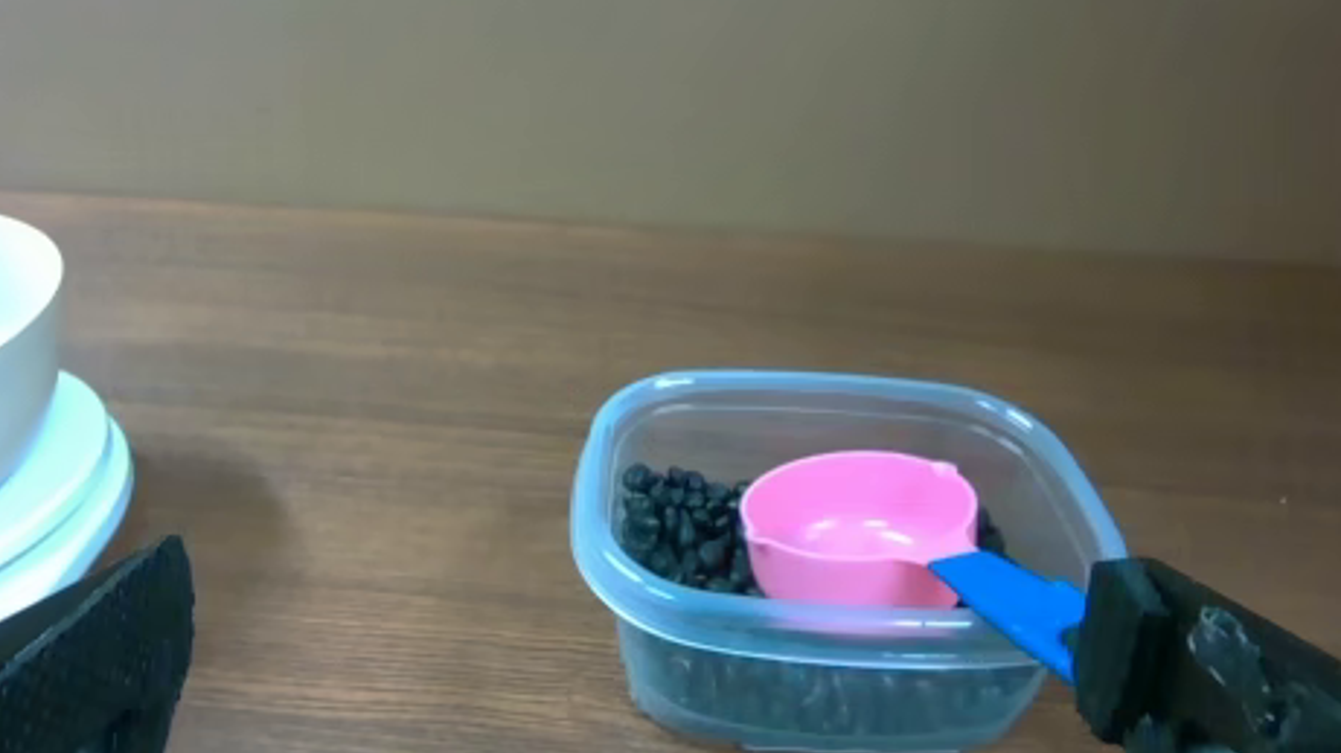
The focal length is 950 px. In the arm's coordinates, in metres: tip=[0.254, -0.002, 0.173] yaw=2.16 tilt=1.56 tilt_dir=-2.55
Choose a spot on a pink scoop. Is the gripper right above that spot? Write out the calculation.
Pink scoop: at (856, 516)
Going straight down, the gripper lands: below the image
Gap right in the image ~ 0.078 m
Gap up in the image ~ 0.185 m
Image right, in the arm's axes = (cos(yaw), sin(yaw)) = (cos(2.16), sin(2.16)) = (-0.556, 0.831)
Image up, in the arm's axes = (-sin(yaw), cos(yaw)) = (-0.831, -0.556)
Move = gap right * image right + gap up * image up = 0.078 * (-0.556, 0.831) + 0.185 * (-0.831, -0.556) = (-0.197, -0.038) m
Goal = tip + move = (0.254, -0.002) + (-0.197, -0.038) = (0.057, -0.040) m
Distance to move = sqrt((-0.197)**2 + (-0.038)**2) = 0.201 m
Lined up (within 0.02 m)? 0.201 >= 0.02, so no
